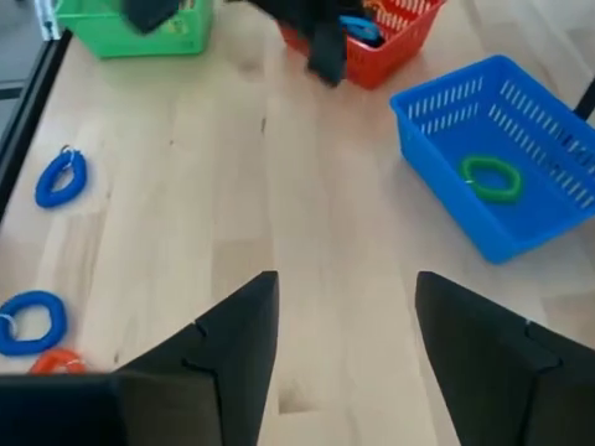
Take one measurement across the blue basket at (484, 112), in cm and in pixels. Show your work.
Real size ~ 11.6 cm
Edge pixels: (444, 203), (565, 105)
Size in the image = sqrt((565 - 444)**2 + (203 - 105)**2) = 156 px
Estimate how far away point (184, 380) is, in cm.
4.8
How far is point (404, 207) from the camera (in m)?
0.329
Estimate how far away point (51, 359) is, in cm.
27.5
